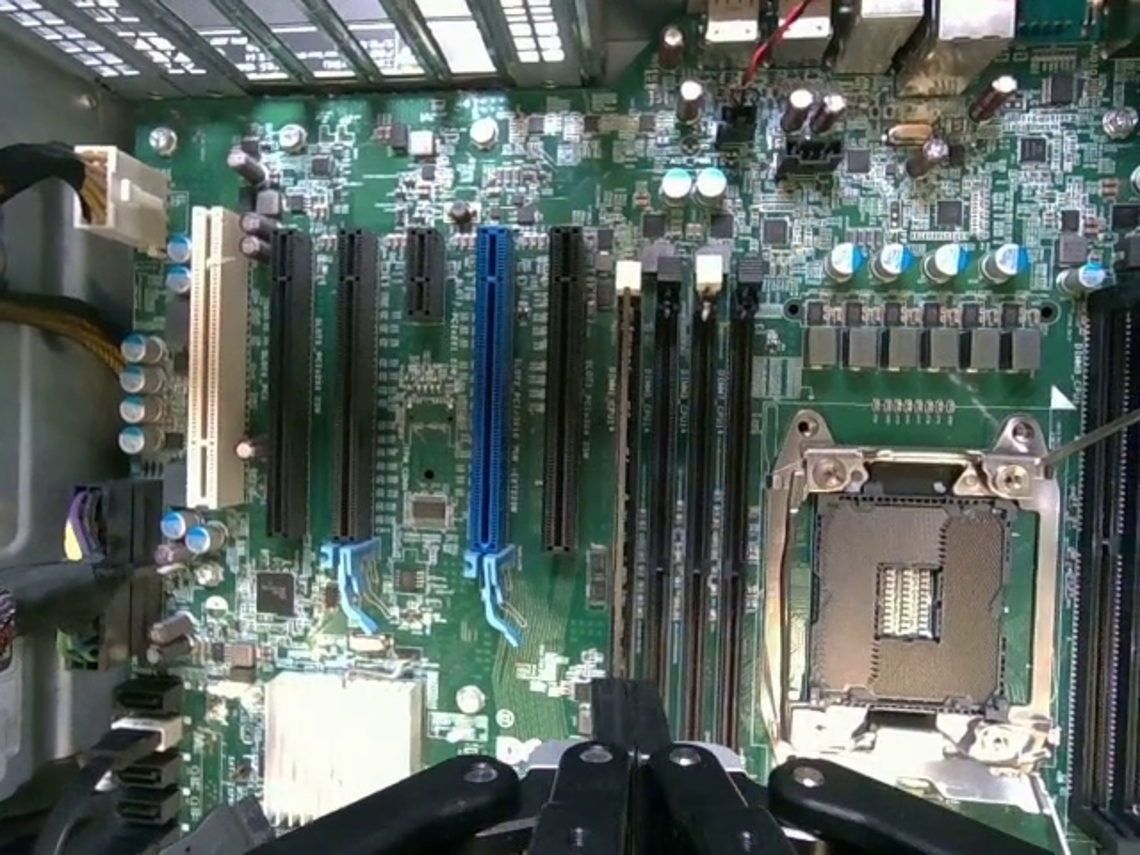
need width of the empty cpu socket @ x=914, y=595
Approximately 47 millimetres
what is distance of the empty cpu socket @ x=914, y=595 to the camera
Approximately 191 millimetres
